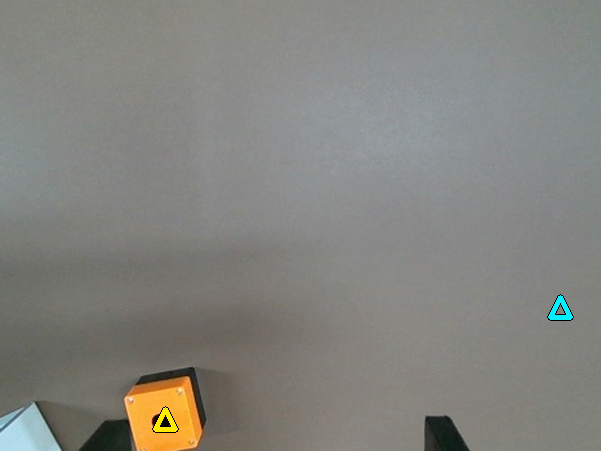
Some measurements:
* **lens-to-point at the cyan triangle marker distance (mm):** 626
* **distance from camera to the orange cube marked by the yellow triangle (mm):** 596
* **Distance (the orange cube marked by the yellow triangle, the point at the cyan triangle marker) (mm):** 514
